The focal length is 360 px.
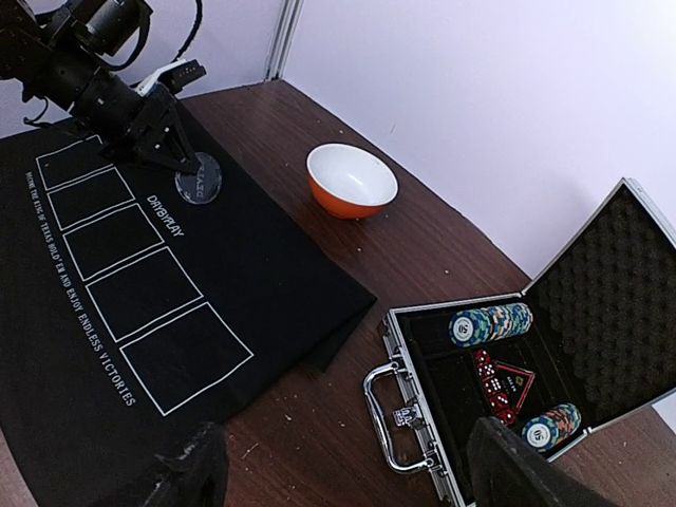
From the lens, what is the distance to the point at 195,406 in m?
0.248

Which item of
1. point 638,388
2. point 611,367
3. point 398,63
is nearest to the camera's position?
point 638,388

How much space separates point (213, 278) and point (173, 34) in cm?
44.5

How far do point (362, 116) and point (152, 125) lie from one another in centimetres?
41.7

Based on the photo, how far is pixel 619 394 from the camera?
28.9 centimetres

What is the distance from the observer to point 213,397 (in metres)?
0.258

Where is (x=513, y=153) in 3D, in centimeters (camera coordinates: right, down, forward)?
(25.2, -14.3, 47.5)

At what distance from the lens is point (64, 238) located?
29.7 centimetres

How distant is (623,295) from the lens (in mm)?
295

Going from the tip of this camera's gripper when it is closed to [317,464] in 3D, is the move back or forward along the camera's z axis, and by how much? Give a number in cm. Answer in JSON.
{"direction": "forward", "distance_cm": 16.5}

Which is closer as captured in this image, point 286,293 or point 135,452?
point 135,452

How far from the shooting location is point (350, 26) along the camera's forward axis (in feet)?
1.830

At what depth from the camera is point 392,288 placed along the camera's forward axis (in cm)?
40.5

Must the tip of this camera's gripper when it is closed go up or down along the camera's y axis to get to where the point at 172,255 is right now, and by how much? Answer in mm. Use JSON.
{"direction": "up", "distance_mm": 50}

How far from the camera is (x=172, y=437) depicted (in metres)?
0.225

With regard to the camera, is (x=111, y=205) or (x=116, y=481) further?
(x=111, y=205)

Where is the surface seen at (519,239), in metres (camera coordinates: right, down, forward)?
(0.277, -0.018, 0.517)

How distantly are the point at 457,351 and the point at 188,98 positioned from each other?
1.819 feet

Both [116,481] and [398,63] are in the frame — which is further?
[398,63]

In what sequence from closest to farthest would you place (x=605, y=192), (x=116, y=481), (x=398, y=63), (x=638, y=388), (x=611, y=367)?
1. (x=116, y=481)
2. (x=638, y=388)
3. (x=611, y=367)
4. (x=605, y=192)
5. (x=398, y=63)

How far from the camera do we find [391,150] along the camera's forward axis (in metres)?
0.613

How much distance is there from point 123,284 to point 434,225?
40.9 centimetres

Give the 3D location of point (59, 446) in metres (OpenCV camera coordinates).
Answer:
(-0.213, 0.147, 0.183)

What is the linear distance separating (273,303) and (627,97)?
497 millimetres

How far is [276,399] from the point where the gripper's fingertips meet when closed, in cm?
21.1

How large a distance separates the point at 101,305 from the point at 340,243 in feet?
0.888

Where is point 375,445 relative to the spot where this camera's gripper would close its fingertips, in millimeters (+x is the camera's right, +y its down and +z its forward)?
(27, 115, 190)
